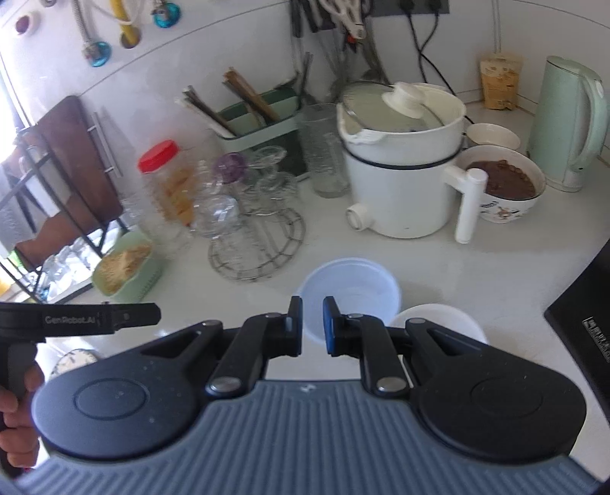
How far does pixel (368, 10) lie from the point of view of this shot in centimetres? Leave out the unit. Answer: 38.1
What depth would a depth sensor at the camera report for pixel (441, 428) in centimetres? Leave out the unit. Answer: 3.8
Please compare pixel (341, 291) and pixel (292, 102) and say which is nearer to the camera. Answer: pixel (341, 291)
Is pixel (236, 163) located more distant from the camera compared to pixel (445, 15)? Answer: No.
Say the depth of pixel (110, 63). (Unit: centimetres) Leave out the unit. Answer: 37.6
